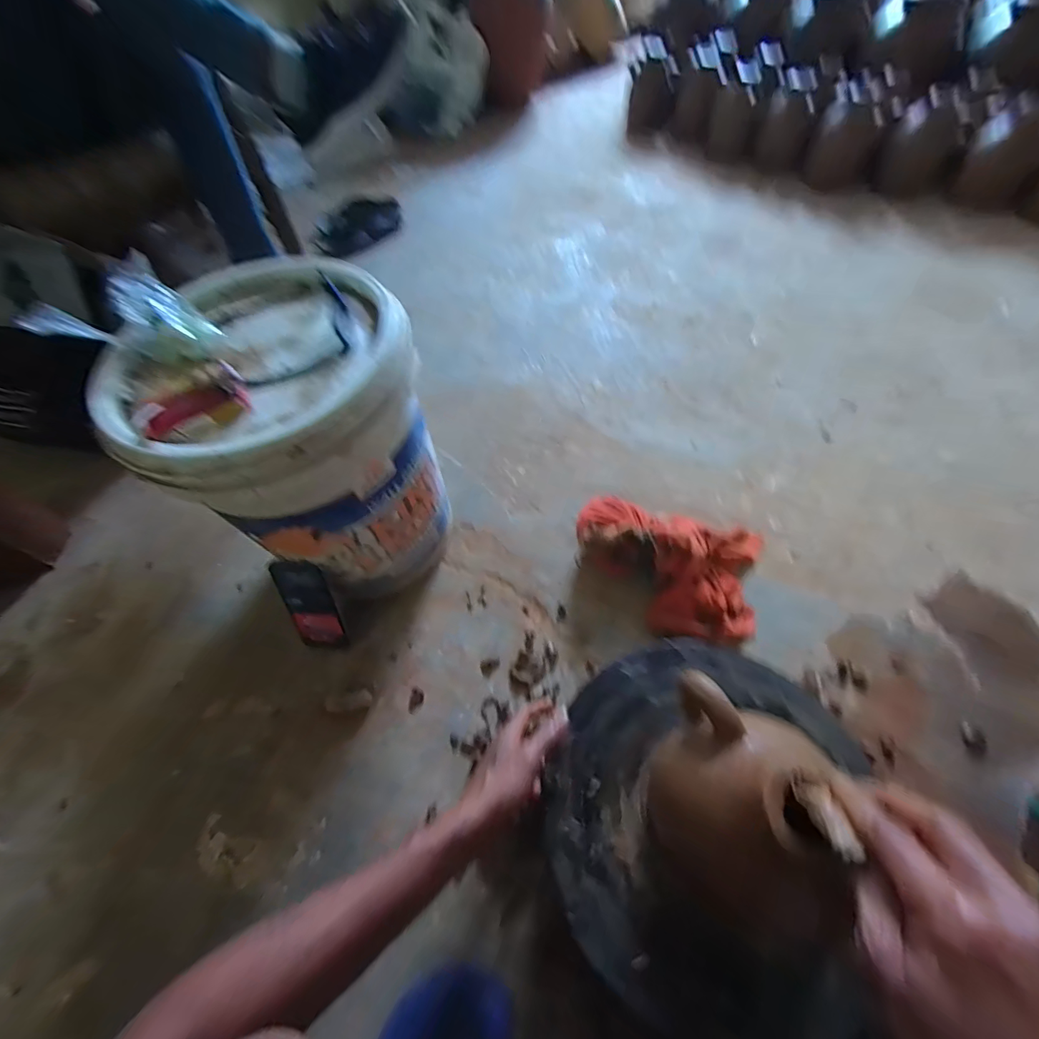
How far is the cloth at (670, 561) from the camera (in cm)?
65.0
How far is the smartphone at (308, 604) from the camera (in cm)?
61.9
